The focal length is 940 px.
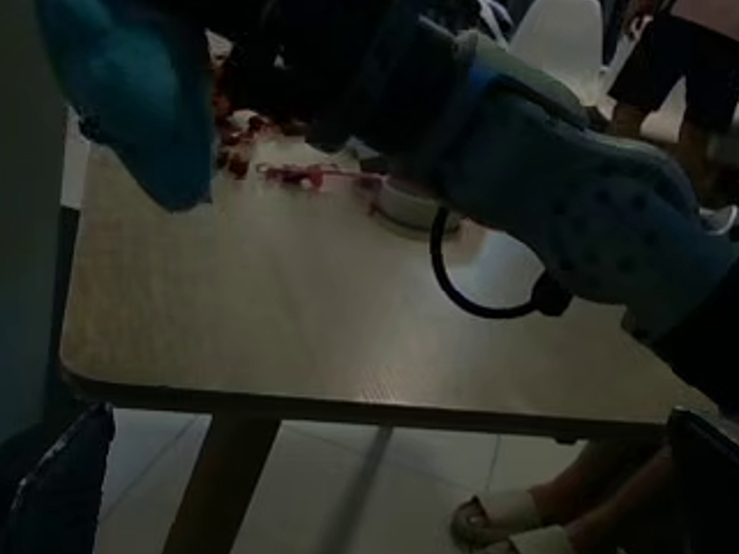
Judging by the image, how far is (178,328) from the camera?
589 millimetres

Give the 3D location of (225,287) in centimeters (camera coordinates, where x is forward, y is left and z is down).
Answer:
(65.1, 9.9, 0.8)

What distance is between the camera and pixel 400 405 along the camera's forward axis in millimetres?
560

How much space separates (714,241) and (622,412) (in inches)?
11.81

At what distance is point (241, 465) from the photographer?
2.247ft

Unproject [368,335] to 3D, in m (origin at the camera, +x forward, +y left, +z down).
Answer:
(0.627, 0.000, 0.040)

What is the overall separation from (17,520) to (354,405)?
479 mm

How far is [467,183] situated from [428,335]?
31.0 cm

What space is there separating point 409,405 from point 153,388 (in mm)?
151

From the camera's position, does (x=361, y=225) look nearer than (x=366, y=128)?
No

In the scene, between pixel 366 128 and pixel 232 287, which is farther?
pixel 232 287

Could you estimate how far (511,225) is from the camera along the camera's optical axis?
1.134 ft

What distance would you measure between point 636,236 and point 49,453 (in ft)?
0.88

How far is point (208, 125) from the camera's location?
0.33 meters

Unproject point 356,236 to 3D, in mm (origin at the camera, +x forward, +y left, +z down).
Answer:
(790, 10, -33)

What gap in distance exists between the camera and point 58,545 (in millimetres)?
88

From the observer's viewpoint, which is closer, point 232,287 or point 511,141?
point 511,141

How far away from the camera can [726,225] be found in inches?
13.02

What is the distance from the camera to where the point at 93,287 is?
0.62 meters

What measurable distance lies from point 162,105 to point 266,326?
31.5 cm

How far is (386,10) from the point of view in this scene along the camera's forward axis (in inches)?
12.42
